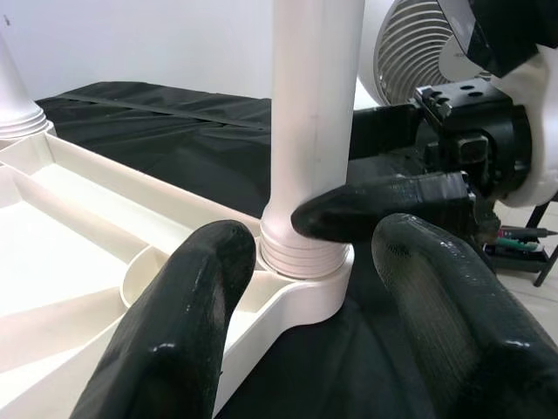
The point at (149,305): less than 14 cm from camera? Yes
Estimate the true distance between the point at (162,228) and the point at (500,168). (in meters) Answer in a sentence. Taking depth into account, the point at (162,228) and the point at (500,168) are 0.206 m apart.
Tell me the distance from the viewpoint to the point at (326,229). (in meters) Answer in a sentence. From the viewpoint of this photo, the point at (326,229) is 0.147 m away.
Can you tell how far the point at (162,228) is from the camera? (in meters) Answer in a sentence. From where the picture was taken, the point at (162,228) is about 0.250 m away.
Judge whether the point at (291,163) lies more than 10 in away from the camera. No
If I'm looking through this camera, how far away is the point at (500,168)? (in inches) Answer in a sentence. The point at (500,168) sits 5.8 in from the camera.
